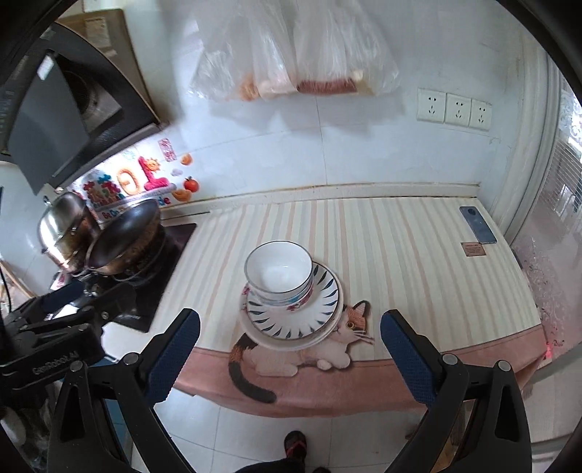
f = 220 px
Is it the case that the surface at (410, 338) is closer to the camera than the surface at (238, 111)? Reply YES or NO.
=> YES
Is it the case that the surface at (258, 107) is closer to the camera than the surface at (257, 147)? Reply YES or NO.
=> YES
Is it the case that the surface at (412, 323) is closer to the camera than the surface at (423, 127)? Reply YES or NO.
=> YES
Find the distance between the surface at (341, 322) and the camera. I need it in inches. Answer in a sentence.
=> The depth of the surface at (341, 322) is 15.9 in.
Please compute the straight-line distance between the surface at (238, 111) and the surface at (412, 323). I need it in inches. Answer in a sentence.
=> distance from the surface at (238, 111) to the surface at (412, 323) is roughly 25.0 in
